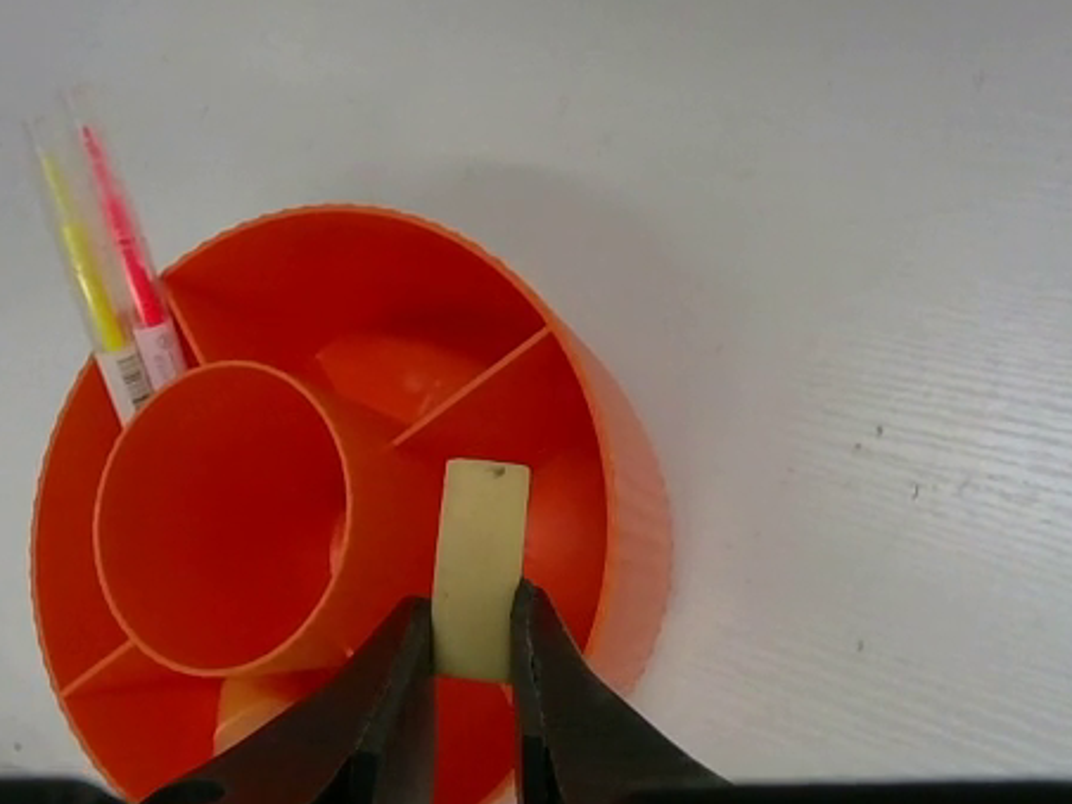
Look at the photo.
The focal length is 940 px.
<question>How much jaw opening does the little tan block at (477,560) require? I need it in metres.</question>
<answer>Close to 0.013 m.</answer>
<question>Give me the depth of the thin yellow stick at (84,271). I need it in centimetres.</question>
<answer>21.5 cm, roughly.</answer>
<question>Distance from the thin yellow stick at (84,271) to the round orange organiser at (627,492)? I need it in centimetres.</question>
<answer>About 13.5 cm apart.</answer>
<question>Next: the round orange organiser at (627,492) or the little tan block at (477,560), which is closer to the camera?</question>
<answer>The little tan block.</answer>
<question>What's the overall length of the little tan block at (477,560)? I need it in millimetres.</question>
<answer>Roughly 32 mm.</answer>
